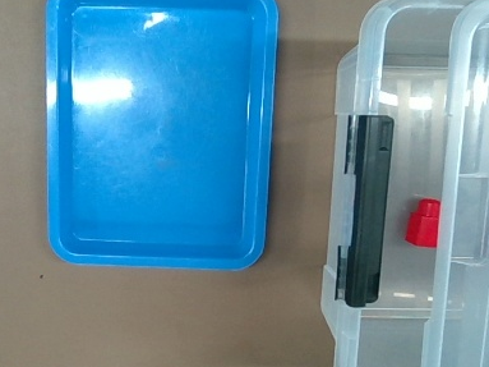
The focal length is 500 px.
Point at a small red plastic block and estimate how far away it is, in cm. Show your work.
Location: (421, 228)
Edges: (420, 245), (425, 198)
Span in pixels = sqrt((425 - 420)**2 + (245 - 198)**2) = 47 px
Physical span ~ 5.8 cm
Depth = focal length * physical span / span in pixels = 500 * 5.8 / 47 = 61.7 cm
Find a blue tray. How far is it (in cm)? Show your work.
Location: (161, 65)
Edges: (47, 121), (270, 127)
Span in pixels = sqrt((270 - 47)**2 + (127 - 121)**2) = 223 px
Physical span ~ 26.3 cm
Depth = focal length * physical span / span in pixels = 500 * 26.3 / 223 = 59.0 cm
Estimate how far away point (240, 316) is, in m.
0.652
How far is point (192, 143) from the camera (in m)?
0.611
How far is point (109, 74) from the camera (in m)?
0.595
